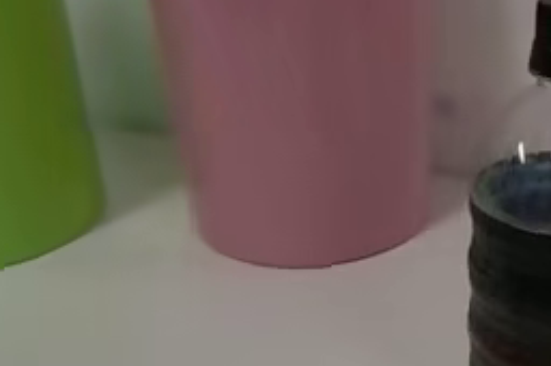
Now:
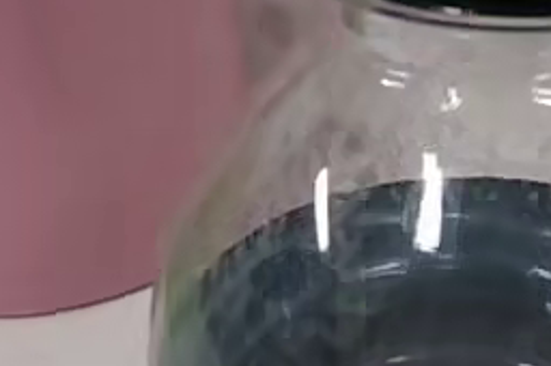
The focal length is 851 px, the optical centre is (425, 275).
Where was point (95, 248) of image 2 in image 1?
[347, 228]
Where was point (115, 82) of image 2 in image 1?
[370, 132]
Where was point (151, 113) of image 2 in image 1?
[386, 150]
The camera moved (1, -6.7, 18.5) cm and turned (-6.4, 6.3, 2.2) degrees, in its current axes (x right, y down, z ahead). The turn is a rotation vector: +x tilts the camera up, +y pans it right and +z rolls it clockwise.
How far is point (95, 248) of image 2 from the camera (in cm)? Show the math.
Same point in image 1: (347, 228)
Lens distortion: small
With the camera's turn undone = (347, 228) rotated by (6.4, -6.3, -2.2) degrees = (246, 135)
Shift in x = 246 − 95 = 151 px
Pixels from centre = 246 − 425 = -179 px
Depth = (focal length × move right − pixels from centre × move ahead) / shift = (851 × 1 − (-179) × 18.5) / 151 = (851 − (-3311.5)) / 151 = 4162.5 / 151 = 27.6 cm
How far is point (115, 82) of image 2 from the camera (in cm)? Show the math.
Same point in image 1: (370, 132)
Lens distortion: small
With the camera's turn undone = (370, 132) rotated by (6.4, -6.3, -2.2) degrees = (265, 33)
Shift in x = 265 − 115 = 150 px
Pixels from centre = 265 − 425 = -160 px
Depth = (focal length × move right − pixels from centre × move ahead) / shift = (851 × 1 − (-160) × 18.5) / 150 = (851 − (-2960)) / 150 = 3811 / 150 = 25.4 cm
